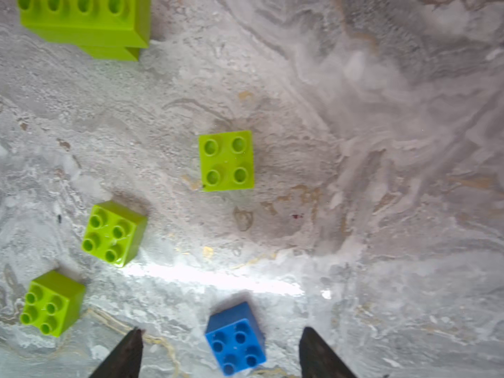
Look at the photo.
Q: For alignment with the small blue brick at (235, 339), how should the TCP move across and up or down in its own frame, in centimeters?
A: Right: 1.1 centimetres, then down: 5.1 centimetres
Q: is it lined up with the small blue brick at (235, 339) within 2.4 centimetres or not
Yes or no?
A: No
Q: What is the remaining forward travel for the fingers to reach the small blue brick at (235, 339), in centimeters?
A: 3.9 centimetres
